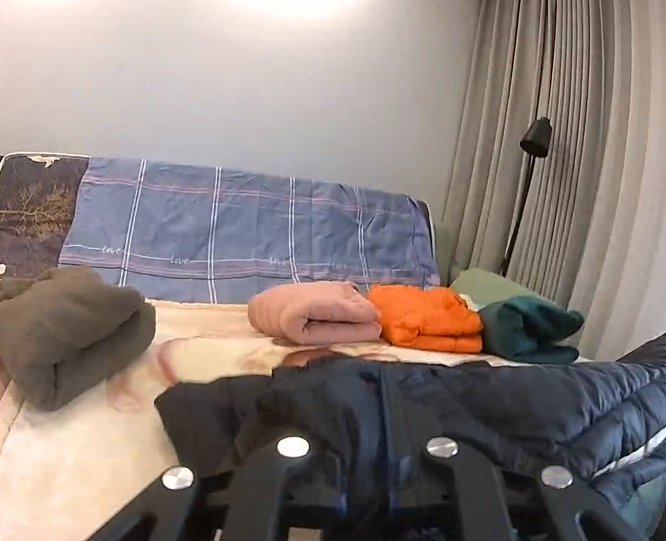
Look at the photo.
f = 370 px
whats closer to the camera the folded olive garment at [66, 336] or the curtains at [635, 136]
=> folded olive garment
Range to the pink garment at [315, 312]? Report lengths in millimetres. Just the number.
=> 743
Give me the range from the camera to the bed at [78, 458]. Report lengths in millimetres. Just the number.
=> 314
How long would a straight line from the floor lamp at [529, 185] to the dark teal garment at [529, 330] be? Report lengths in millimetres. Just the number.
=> 1059
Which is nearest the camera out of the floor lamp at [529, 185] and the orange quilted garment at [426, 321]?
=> orange quilted garment
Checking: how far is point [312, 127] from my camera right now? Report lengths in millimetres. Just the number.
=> 1645
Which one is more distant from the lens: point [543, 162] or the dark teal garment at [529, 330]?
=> point [543, 162]
